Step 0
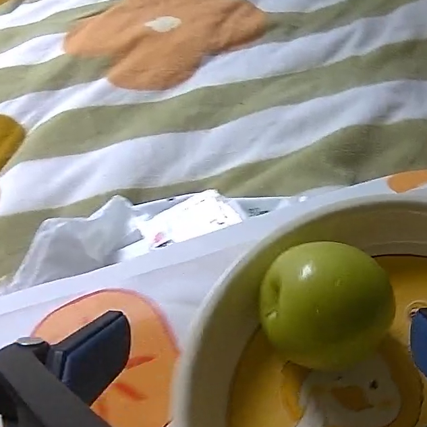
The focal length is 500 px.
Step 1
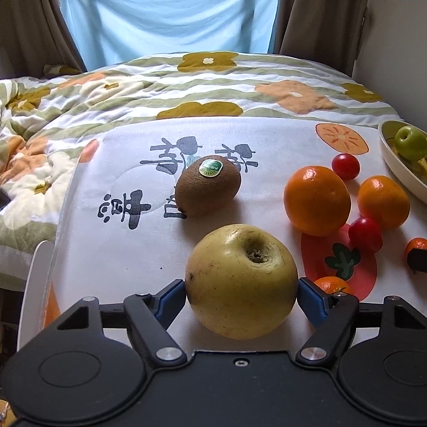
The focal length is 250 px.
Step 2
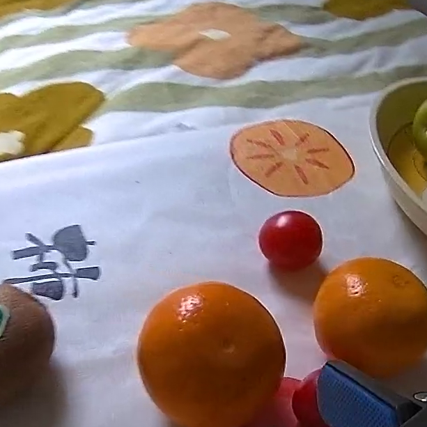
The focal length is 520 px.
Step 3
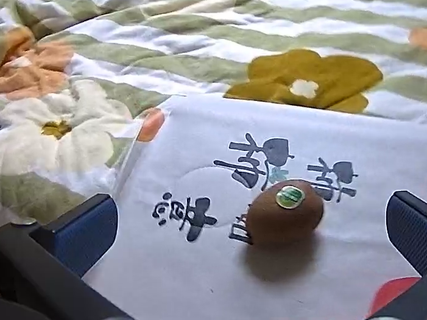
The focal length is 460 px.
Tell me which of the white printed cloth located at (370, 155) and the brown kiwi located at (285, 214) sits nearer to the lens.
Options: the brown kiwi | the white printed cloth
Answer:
the brown kiwi
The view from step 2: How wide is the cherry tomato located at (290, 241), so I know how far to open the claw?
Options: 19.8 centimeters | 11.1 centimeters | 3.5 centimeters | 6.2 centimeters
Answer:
3.5 centimeters
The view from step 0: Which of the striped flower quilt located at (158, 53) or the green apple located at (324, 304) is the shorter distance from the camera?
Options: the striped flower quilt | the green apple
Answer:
the green apple
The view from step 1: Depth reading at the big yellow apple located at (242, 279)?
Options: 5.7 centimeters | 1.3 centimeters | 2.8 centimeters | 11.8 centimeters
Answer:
11.8 centimeters
